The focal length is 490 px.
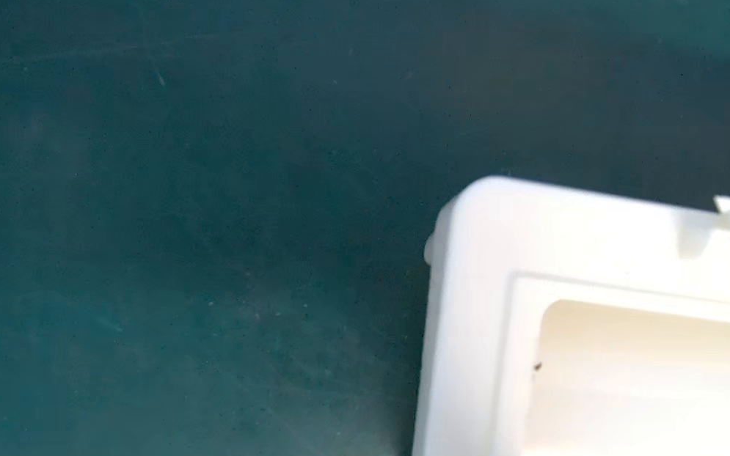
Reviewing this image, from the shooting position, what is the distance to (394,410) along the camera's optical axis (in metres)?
0.168

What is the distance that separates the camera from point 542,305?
94 millimetres

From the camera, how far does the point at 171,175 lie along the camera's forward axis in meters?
0.173

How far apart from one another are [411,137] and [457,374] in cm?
9.4

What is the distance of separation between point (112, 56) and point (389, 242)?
10.1 cm

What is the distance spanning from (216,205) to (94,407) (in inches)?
2.99

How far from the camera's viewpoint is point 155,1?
0.575 feet

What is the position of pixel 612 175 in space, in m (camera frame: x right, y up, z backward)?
(0.087, 0.017, -0.165)

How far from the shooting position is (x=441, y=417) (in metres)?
0.093

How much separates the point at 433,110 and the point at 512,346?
0.096 metres

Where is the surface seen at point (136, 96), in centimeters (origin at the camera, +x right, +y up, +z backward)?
(-7.0, 3.7, -17.5)

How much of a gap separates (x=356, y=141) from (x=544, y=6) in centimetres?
7.6

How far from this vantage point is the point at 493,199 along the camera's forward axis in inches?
3.78

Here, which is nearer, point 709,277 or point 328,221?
point 709,277

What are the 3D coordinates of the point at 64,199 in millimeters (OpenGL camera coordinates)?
(-94, 7, -175)

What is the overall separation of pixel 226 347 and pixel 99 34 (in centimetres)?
9.9

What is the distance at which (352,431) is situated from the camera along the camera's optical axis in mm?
169

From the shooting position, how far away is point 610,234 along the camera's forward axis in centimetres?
9.6

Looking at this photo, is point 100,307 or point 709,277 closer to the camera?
point 709,277

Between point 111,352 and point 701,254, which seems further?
point 111,352

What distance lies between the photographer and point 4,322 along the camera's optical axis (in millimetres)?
176
